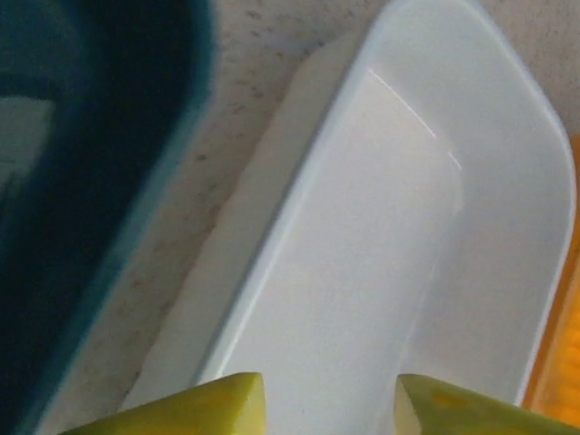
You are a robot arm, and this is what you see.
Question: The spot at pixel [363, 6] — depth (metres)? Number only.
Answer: 0.238

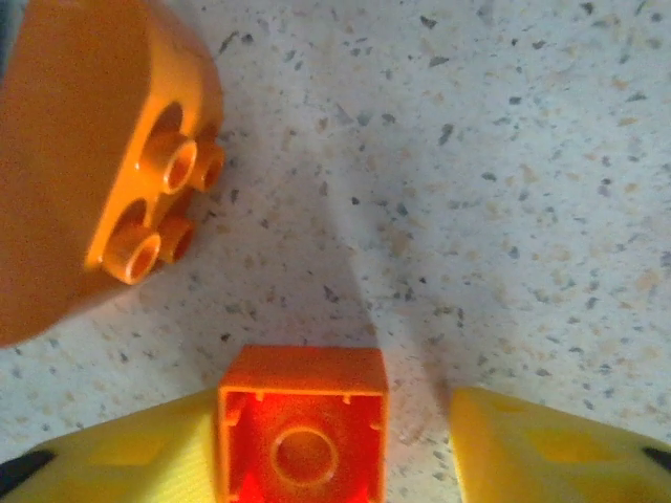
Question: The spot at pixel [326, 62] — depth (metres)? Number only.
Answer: 0.082

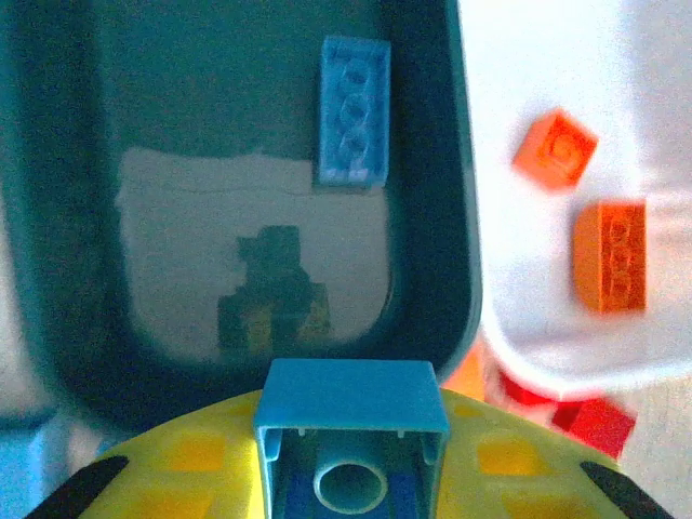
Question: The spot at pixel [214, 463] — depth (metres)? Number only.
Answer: 0.062

